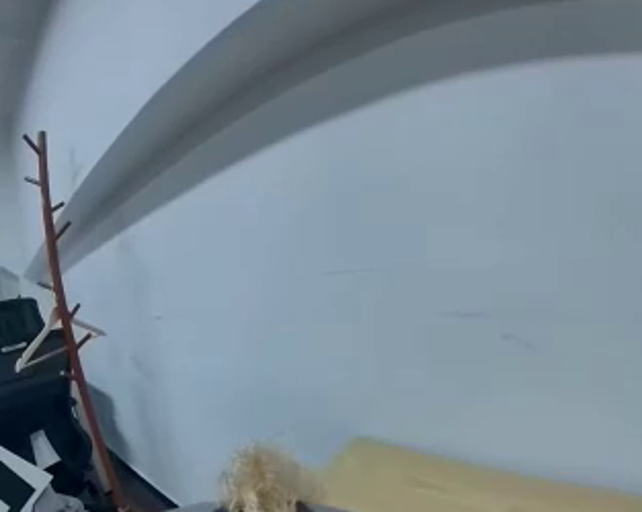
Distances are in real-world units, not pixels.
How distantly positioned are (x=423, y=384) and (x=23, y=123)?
2700mm

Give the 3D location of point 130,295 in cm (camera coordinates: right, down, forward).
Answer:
(-70.0, 11.7, 100.6)

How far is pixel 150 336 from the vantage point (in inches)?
37.02

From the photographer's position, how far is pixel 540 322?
1.272 feet

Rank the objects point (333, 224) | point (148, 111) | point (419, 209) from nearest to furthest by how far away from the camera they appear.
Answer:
point (419, 209) → point (333, 224) → point (148, 111)

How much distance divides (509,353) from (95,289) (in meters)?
1.555

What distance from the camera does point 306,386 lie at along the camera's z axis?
1.943 feet

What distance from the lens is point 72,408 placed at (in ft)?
2.929

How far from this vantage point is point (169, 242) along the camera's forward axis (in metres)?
0.841

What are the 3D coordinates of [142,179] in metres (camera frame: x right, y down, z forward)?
(-0.551, -0.272, 0.910)

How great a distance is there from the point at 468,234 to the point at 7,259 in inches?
127.64

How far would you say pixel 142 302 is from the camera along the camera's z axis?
95.3cm

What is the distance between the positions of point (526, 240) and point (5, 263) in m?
3.329

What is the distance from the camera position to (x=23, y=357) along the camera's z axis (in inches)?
24.28

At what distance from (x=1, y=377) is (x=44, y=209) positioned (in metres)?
0.587

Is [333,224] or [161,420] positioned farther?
[161,420]

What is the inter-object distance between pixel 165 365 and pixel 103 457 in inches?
17.36

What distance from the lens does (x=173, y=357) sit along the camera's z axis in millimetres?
864

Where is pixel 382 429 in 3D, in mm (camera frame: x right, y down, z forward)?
(122, 305, 502)

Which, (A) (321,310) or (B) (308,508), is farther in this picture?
(A) (321,310)

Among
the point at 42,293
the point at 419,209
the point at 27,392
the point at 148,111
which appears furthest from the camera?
the point at 42,293

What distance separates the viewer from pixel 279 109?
61.4cm
